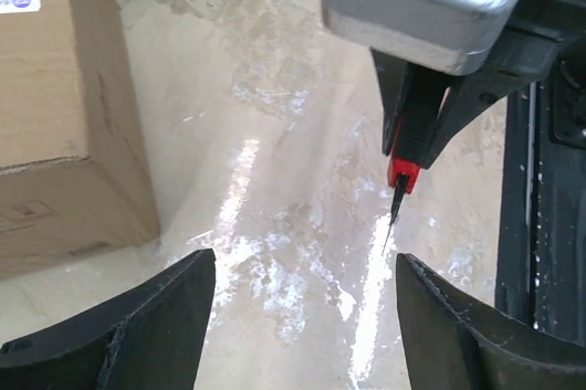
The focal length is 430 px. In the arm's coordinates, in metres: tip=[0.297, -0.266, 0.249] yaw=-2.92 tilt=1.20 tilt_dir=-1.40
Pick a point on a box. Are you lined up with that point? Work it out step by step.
Box: at (59, 187)
Going straight down, the gripper lands at: (277, 314)
Offset right in the picture ≈ -0.117 m
Offset up in the picture ≈ 0.047 m
Picture right, in the arm's axes = (cos(yaw), sin(yaw)) = (cos(-2.92), sin(-2.92)) = (-0.976, -0.220)
Picture up, in the arm's axes = (-sin(yaw), cos(yaw)) = (0.220, -0.976)
Move = offset right × picture right + offset up × picture up = -0.117 × (-0.976, -0.220) + 0.047 × (0.220, -0.976) = (0.125, -0.020) m
New position = tip + move = (0.297, -0.266) + (0.125, -0.020) = (0.422, -0.286) m
Distance to move = √(0.125² + (-0.020)²) = 0.127 m
Lined up (within 0.02 m)? 0.127 ≥ 0.02, so no
